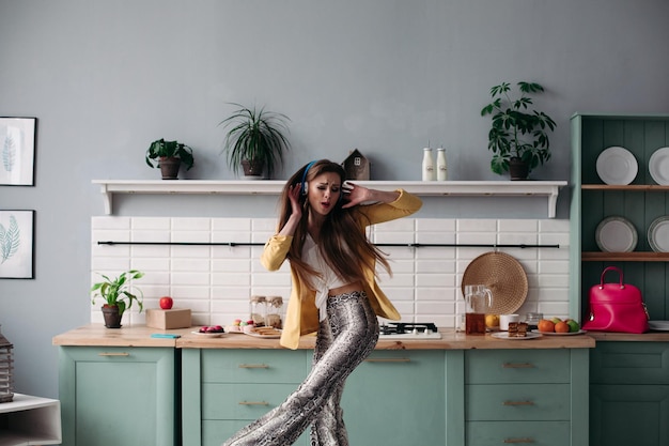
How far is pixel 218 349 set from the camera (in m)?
4.06

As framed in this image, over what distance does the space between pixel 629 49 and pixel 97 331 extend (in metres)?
3.48

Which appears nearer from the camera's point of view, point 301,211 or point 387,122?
point 301,211

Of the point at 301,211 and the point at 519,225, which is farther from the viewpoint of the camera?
the point at 519,225

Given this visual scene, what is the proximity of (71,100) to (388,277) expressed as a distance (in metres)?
2.17

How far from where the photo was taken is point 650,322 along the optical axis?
445 cm

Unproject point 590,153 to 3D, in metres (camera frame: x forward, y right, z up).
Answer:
(4.62, 1.50, 0.41)

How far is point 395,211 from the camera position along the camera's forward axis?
3666 mm

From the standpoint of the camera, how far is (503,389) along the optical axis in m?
4.05

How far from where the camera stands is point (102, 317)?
463 centimetres

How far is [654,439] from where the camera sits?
4211mm

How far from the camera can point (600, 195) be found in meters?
4.63

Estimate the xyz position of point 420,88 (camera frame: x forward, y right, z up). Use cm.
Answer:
(467, 51, 80)

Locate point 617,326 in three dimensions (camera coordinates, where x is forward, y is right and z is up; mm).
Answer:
(4277, 1536, -563)

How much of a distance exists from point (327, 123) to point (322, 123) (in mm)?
32

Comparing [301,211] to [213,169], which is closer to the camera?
[301,211]

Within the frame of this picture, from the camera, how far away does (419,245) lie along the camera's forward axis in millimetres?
4629

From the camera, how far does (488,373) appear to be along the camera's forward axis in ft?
13.3

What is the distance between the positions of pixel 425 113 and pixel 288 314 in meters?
1.71

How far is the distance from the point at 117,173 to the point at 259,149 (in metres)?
0.89

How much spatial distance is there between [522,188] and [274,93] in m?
1.55
